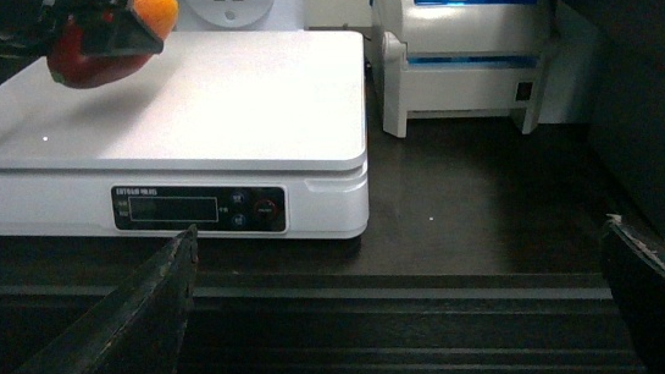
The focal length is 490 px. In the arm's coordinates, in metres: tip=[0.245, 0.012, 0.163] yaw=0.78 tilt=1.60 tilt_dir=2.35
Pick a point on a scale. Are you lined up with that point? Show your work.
Scale: at (46, 152)
Where the gripper would land if lowered straight down: below the image
Gap right in the image ≈ -0.238 m
Gap up in the image ≈ 0.236 m
Image right, in the arm's axes = (cos(yaw), sin(yaw)) = (cos(0.78), sin(0.78)) = (0.711, 0.703)
Image up, in the arm's axes = (-sin(yaw), cos(yaw)) = (-0.703, 0.711)
Move = gap right · image right + gap up · image up = -0.238 · (0.711, 0.703) + 0.236 · (-0.703, 0.711) = (-0.335, 0.000) m
Target = tip + move = (0.245, 0.012) + (-0.335, 0.000) = (-0.090, 0.012) m
Length of the move = √((-0.335)² + 0.000²) = 0.335 m
Lined up (within 0.02 m)? 0.335 ≥ 0.02, so no
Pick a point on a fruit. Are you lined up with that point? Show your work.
Fruit: at (76, 70)
Where the gripper would land if lowered straight down: below the image
Gap right in the image ≈ -0.201 m
Gap up in the image ≈ 0.241 m
Image right, in the arm's axes = (cos(yaw), sin(yaw)) = (cos(0.78), sin(0.78)) = (0.711, 0.703)
Image up, in the arm's axes = (-sin(yaw), cos(yaw)) = (-0.703, 0.711)
Move = gap right · image right + gap up · image up = -0.201 · (0.711, 0.703) + 0.241 · (-0.703, 0.711) = (-0.312, 0.030) m
Target = tip + move = (0.245, 0.012) + (-0.312, 0.030) = (-0.067, 0.042) m
Length of the move = √((-0.312)² + 0.030²) = 0.313 m
Lined up (within 0.02 m)? 0.313 ≥ 0.02, so no
